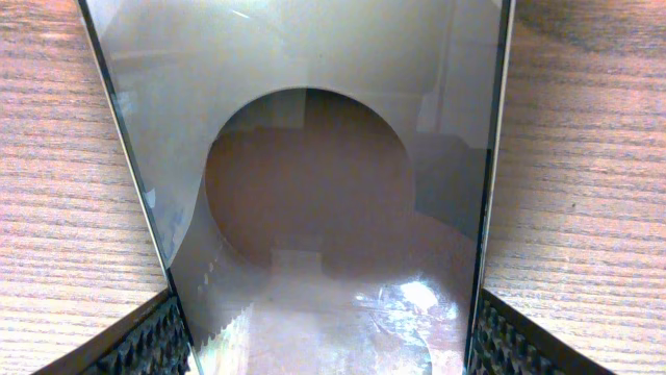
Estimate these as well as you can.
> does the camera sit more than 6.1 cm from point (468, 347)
Yep
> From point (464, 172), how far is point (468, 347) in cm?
5.6 cm
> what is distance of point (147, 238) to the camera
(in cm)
8.9 cm
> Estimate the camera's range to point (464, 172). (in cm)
8.0 cm
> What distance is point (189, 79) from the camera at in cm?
7.3 cm
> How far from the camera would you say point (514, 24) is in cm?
6.7 cm
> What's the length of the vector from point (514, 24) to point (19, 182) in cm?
12.0 cm
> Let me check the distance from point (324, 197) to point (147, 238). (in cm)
4.8 cm
